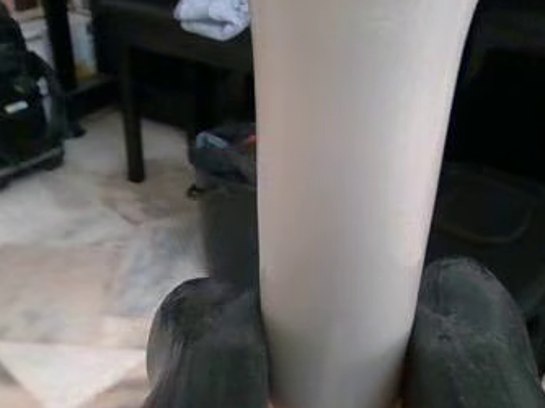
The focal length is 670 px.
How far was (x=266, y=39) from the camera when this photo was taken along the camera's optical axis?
67 millimetres

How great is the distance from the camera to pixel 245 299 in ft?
0.29

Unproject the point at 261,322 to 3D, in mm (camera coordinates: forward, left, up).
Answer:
(84, 1, -15)

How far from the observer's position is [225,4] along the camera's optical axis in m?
1.35

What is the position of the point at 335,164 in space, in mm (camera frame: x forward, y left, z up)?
(70, -7, 4)

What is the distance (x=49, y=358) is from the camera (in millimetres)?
1150

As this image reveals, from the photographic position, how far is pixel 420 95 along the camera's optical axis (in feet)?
0.23

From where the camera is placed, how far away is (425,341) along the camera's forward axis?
0.08m

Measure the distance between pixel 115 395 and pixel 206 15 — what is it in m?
0.75

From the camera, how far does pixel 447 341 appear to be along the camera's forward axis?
80 millimetres

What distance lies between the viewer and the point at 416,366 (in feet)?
0.27

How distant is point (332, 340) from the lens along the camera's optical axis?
78mm

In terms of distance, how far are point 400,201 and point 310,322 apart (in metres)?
0.02

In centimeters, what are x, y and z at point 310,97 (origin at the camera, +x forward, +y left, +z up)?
(6.7, -0.4, 1.0)
